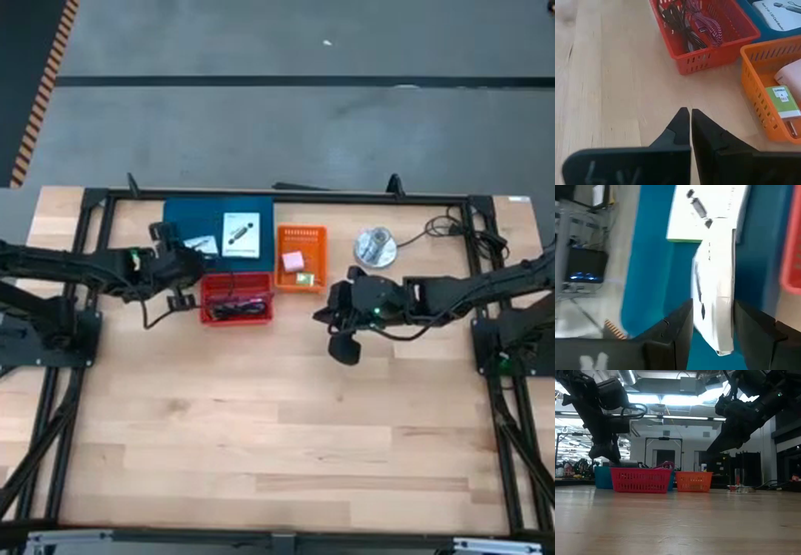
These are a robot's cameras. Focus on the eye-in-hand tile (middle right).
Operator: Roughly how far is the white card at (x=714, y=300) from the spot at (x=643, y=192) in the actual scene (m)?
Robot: 0.184 meters.
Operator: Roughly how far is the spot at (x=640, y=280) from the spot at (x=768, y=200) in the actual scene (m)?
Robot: 0.191 meters.
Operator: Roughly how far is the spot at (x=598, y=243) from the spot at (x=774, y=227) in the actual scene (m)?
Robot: 2.783 meters.
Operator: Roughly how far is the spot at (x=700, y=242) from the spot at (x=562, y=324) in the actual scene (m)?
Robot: 3.810 meters.
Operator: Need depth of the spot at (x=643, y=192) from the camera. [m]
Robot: 0.220 meters.
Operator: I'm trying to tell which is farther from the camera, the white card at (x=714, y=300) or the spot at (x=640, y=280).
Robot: The spot at (x=640, y=280).
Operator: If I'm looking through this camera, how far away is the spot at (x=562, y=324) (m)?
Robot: 3.232 meters.
